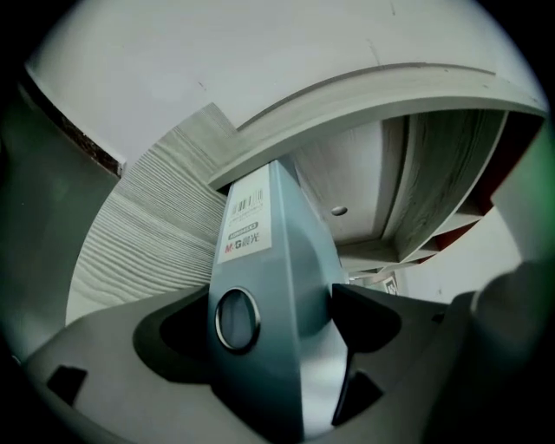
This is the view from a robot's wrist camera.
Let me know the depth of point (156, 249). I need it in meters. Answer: 0.078 meters, roughly.
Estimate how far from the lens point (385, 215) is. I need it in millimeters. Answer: The depth is 359 millimeters.
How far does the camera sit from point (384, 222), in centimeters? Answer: About 39.4 centimeters.
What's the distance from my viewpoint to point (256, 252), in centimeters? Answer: Somewhere near 7.8 centimeters.
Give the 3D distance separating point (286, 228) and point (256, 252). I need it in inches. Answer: About 0.9 inches.
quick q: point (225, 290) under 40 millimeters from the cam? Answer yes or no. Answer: No.
